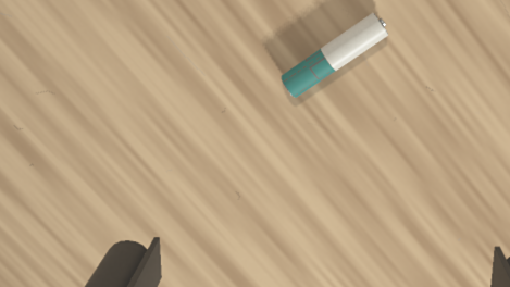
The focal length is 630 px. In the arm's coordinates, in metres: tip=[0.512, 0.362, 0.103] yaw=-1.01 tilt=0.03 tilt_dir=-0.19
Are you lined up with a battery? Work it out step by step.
Battery: pixel (334, 54)
Where the gripper would land: (324, 96)
Error right in the image ≈ 0.003 m
Error up in the image ≈ 0.019 m
Image right, in the arm's axes = (cos(yaw), sin(yaw)) = (cos(-1.01), sin(-1.01)) = (0.532, -0.847)
Image up, in the arm's axes = (-sin(yaw), cos(yaw)) = (0.847, 0.532)
Move = error right × image right + error up × image up = 0.003 × (0.532, -0.847) + 0.019 × (0.847, 0.532) = (0.018, 0.008) m
Goal = tip + move = (0.512, 0.362) + (0.018, 0.008) = (0.530, 0.370) m
Length of the move = √(0.018² + 0.008²) = 0.01970 m
Lined up (within 0.02 m)? 0.01970 < 0.02, so yes
